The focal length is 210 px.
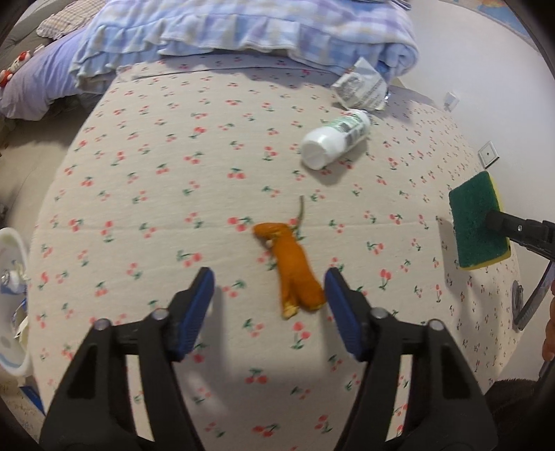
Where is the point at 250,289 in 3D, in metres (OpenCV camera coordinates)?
(-0.013, 0.048, 0.138)

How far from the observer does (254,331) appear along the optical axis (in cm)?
12.6

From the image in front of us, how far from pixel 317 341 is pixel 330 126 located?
0.174 m

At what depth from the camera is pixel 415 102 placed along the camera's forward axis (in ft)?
1.128

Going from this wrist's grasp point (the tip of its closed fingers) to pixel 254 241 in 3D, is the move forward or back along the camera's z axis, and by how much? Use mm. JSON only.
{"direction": "forward", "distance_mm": 24}

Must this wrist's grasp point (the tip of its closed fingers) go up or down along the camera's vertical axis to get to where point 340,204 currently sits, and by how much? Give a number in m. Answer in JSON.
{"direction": "up", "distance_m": 0.047}

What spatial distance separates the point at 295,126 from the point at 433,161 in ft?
0.751

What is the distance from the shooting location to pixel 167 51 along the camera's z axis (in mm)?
229

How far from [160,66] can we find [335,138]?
0.294m

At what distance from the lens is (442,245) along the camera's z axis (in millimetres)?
183

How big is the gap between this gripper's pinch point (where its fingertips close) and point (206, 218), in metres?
0.064

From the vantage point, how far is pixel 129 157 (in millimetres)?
170

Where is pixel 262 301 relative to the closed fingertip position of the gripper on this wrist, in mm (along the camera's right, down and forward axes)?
(-4, 21, 5)

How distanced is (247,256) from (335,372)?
10.9 cm

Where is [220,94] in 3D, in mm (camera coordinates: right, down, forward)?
(-60, -155, 231)

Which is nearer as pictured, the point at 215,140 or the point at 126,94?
the point at 215,140

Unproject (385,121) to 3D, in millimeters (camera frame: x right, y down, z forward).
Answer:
(178, -149, 267)

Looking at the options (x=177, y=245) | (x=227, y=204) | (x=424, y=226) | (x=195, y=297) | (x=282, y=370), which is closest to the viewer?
(x=195, y=297)

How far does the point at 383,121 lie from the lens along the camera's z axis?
0.265 meters

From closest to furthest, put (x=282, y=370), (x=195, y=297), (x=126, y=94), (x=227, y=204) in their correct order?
(x=195, y=297) → (x=282, y=370) → (x=227, y=204) → (x=126, y=94)

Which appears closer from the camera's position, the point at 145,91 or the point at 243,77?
the point at 145,91

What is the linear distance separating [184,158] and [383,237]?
0.639 feet

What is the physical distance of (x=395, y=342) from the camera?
5.6cm

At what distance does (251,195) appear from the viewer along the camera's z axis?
172 millimetres

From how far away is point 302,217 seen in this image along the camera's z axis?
170 mm

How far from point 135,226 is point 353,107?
11.79 inches

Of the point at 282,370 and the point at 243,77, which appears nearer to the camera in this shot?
the point at 282,370
